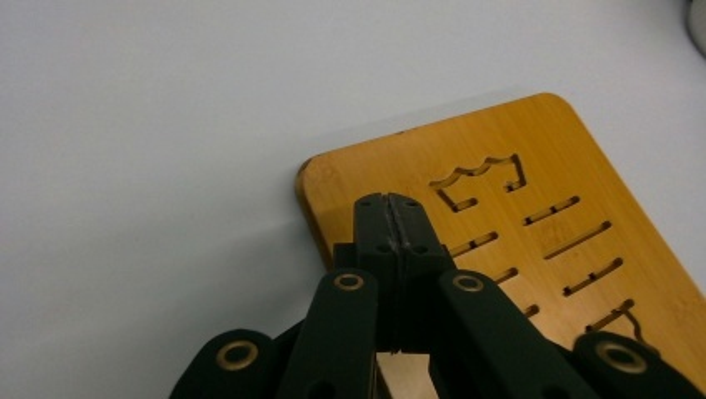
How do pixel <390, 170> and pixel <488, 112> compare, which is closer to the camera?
I'd say pixel <390, 170>.

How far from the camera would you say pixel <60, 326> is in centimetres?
That's 11.2 centimetres.

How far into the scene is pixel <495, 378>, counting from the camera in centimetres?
About 5.0 centimetres from the camera.

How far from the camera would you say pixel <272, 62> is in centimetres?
About 16.7 centimetres from the camera.

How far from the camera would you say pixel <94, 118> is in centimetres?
Maybe 13.9 centimetres.

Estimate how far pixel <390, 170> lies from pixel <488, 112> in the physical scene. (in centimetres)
~6.2 centimetres

